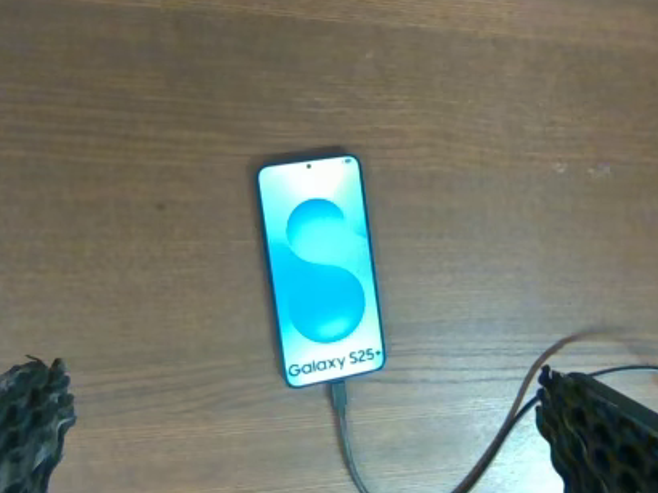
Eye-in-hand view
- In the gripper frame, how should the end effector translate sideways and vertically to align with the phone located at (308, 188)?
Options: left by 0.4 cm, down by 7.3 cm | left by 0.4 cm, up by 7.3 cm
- left by 0.4 cm, down by 7.3 cm
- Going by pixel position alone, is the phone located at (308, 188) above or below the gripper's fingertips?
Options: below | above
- above
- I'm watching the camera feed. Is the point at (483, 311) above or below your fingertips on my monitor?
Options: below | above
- above
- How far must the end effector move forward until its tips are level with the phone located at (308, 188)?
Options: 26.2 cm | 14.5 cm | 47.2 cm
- 26.2 cm
